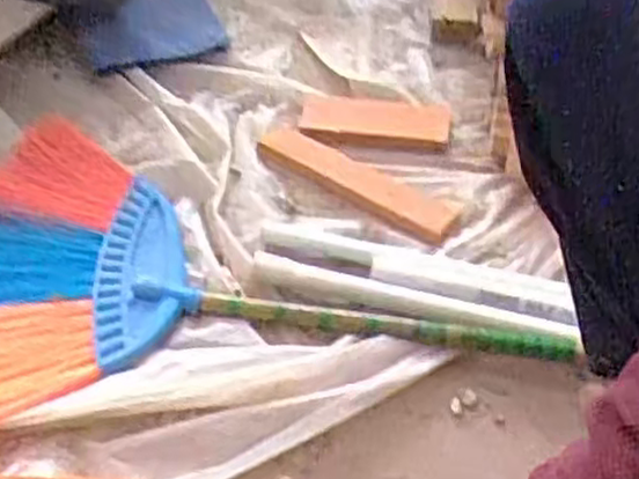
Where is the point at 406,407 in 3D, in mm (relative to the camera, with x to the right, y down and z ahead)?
(69, 132, 666)

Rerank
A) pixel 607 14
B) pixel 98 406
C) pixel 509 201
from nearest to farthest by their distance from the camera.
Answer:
1. pixel 607 14
2. pixel 98 406
3. pixel 509 201

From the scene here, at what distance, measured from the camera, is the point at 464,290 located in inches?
28.56

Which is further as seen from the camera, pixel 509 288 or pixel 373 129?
pixel 373 129

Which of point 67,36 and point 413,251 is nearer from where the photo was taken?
point 413,251

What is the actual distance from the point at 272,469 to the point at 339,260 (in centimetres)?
19.9

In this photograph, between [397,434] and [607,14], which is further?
[397,434]

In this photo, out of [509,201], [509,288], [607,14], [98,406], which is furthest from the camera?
[509,201]

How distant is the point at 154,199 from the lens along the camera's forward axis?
79.9 cm

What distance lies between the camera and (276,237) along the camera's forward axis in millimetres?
777

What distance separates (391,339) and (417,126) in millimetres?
294

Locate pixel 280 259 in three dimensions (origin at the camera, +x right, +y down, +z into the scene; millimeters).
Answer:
(-34, 18, 748)

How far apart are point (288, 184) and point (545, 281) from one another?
0.851 ft

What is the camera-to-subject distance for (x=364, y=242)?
2.516 feet

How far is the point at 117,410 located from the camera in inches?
25.39

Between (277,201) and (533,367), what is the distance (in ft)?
0.928

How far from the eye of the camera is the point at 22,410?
638mm

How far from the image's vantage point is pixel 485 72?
94.4cm

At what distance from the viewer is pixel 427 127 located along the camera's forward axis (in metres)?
0.895

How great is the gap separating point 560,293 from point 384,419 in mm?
190

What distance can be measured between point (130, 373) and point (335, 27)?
0.499 metres

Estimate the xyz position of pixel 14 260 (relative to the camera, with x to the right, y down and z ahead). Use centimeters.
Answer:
(-26.0, 1.8, 73.5)

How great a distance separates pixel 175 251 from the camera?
0.752 m
